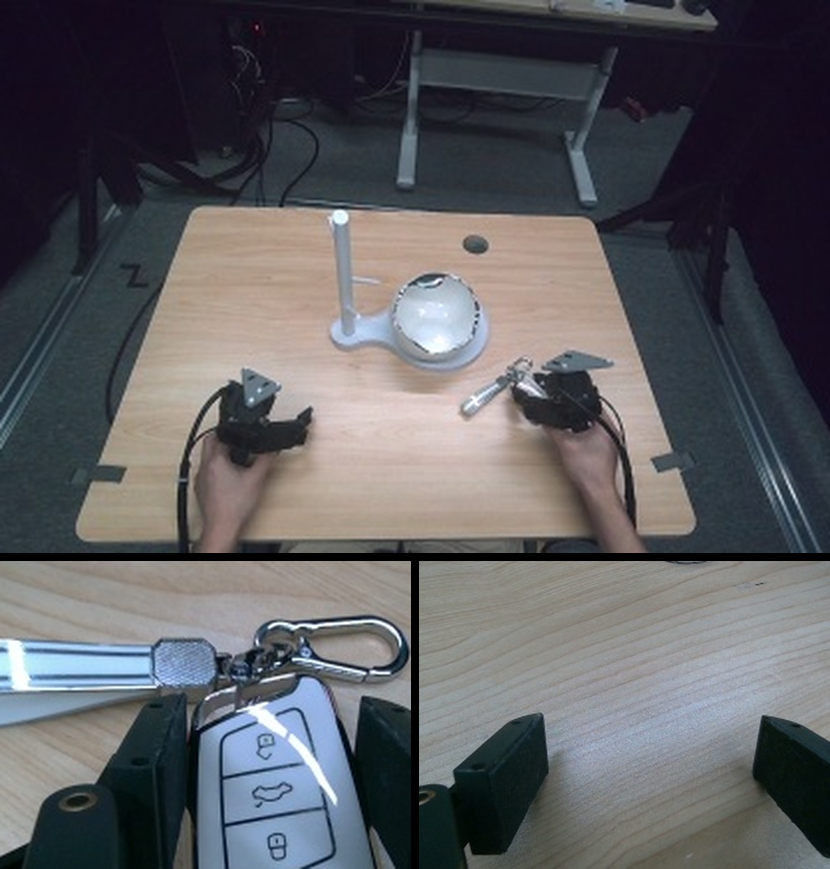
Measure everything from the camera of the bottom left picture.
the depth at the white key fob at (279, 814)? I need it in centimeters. 7.7 centimeters, roughly.
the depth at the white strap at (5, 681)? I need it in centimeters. 11.0 centimeters, roughly.
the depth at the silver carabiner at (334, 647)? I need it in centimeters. 13.0 centimeters, roughly.
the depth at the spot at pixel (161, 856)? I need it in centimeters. 7.6 centimeters, roughly.
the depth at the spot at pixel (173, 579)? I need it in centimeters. 14.6 centimeters, roughly.
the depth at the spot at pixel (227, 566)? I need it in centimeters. 14.7 centimeters, roughly.
